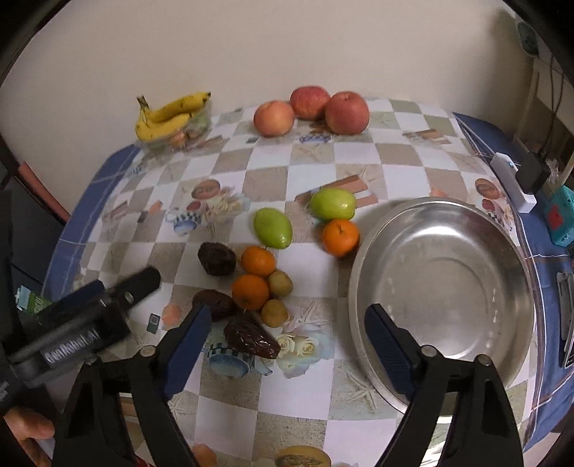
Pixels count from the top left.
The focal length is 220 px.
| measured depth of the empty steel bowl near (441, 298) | 0.189 meters |
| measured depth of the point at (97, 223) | 0.378 meters |
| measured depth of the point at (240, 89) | 0.420 meters |
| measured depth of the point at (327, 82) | 0.384 meters |
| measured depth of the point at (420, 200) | 0.212 meters |
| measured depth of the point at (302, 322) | 0.210 meters |
